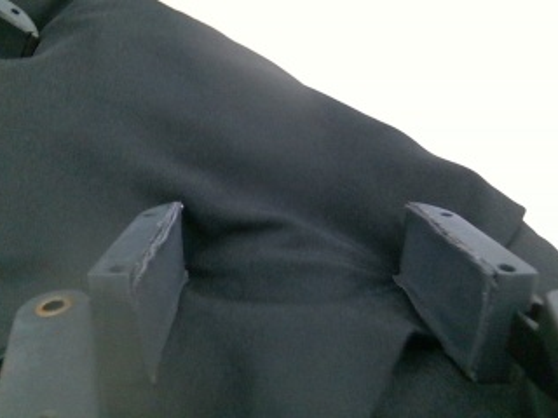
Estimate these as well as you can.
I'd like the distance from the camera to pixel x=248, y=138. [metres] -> 0.127
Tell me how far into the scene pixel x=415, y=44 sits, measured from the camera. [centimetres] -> 21.7
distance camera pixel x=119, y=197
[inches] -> 4.5
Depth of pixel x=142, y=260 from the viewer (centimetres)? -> 7.1
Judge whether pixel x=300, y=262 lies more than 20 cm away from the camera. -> No
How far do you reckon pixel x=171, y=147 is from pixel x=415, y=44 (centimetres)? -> 16.4
